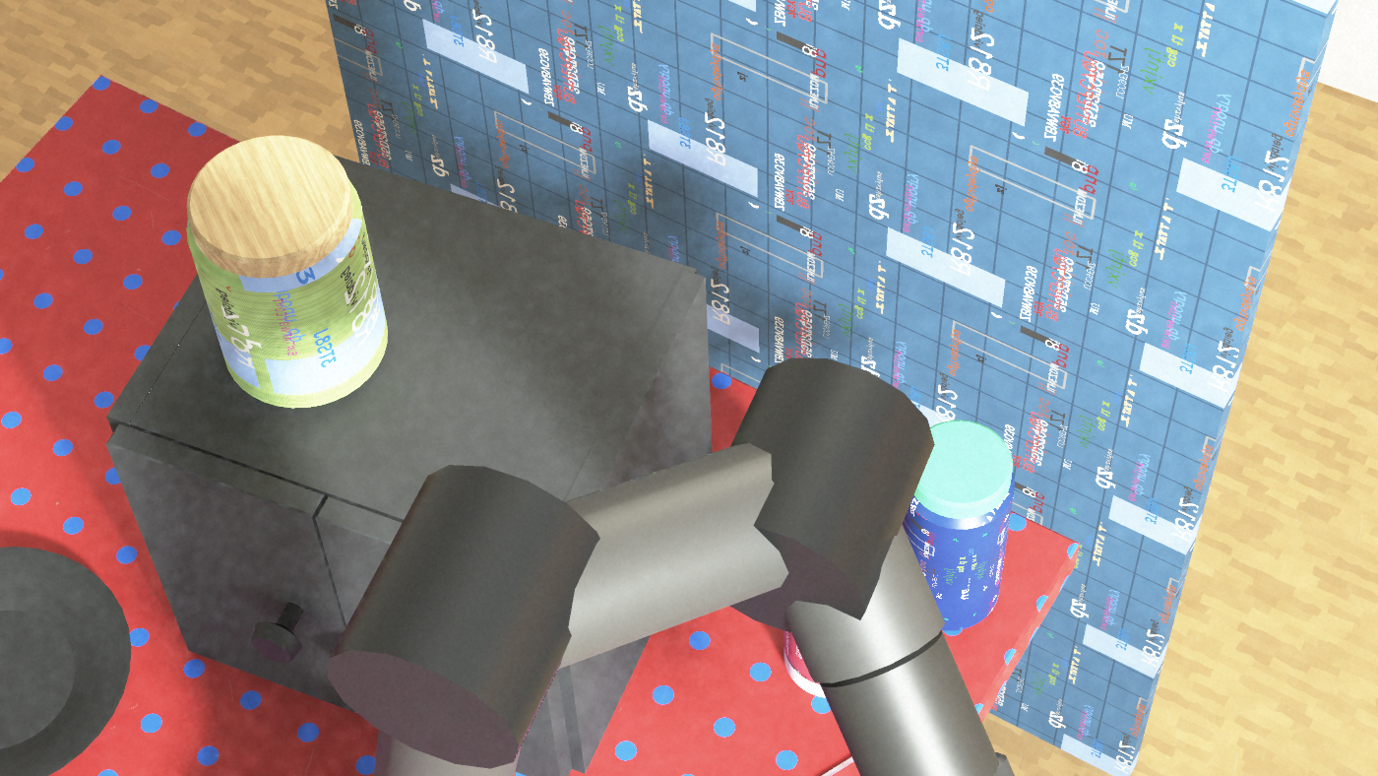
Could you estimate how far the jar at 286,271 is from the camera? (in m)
Around 1.23 metres.
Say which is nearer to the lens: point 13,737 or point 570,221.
Point 13,737, I think.
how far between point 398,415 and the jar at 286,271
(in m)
0.12 metres or so.
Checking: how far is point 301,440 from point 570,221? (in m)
I'd say 0.77 metres.
